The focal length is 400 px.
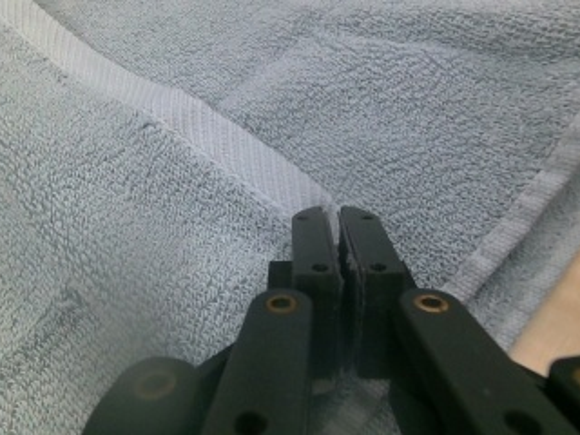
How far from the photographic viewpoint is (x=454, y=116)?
0.471 ft

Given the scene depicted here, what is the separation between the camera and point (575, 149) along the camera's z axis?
0.118 m

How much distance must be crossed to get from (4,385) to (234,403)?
10.6cm

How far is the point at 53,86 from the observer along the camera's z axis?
195 mm

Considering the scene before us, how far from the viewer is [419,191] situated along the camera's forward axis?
124 mm

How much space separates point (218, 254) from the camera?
0.123 meters

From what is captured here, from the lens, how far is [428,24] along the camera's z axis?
16.6 centimetres

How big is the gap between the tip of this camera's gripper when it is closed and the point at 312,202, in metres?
0.021

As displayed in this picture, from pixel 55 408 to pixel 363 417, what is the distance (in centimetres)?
8.2

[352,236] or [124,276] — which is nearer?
[352,236]

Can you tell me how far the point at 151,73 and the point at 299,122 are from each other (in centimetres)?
9.1

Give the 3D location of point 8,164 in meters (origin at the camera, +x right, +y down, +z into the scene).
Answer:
(-0.125, -0.024, 0.176)

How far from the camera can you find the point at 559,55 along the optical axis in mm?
138

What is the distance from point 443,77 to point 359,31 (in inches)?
1.81

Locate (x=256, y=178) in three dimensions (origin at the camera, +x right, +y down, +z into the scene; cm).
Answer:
(-1.2, -1.4, 14.1)

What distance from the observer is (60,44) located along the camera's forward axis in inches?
8.33

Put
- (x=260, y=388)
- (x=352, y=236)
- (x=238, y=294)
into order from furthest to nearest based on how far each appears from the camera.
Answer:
(x=238, y=294) > (x=352, y=236) > (x=260, y=388)

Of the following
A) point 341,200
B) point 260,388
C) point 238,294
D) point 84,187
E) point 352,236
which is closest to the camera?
point 260,388

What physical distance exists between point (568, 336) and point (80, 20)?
0.282 meters

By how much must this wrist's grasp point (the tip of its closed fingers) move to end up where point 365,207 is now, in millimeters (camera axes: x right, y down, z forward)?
(14, -10, 16)

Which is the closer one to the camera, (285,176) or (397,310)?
(397,310)

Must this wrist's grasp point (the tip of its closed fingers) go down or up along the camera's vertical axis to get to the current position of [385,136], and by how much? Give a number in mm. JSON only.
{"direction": "up", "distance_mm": 37}

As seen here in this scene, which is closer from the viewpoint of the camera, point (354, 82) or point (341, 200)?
point (341, 200)

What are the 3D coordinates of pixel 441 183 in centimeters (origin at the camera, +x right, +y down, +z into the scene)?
(4.8, -1.1, 12.3)

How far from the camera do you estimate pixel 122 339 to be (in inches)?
4.53

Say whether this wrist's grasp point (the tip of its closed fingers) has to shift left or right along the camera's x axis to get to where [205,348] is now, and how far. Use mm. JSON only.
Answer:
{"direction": "left", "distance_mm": 33}

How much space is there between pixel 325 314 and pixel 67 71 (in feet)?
0.643
